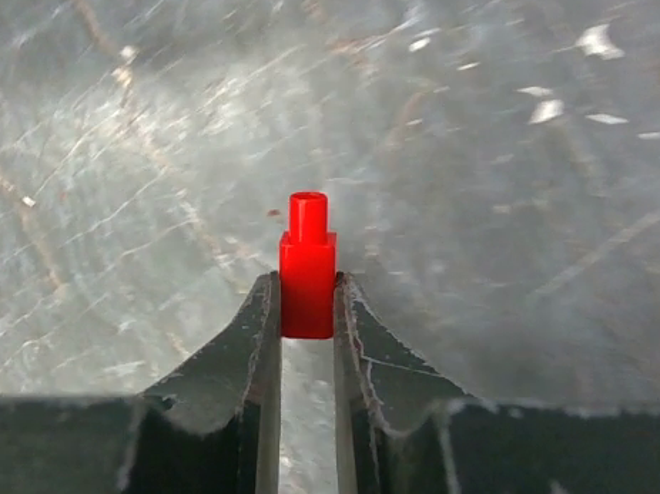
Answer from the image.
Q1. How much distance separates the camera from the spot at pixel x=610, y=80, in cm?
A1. 17.9 centimetres.

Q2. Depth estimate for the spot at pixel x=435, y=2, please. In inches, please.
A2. 7.1 inches.

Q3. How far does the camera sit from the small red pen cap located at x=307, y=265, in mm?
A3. 142 millimetres.

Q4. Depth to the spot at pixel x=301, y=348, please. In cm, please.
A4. 18.7 centimetres.

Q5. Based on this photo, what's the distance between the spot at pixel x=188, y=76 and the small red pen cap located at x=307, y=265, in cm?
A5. 8.2 centimetres.

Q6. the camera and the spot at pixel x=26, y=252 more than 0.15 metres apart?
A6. Yep.

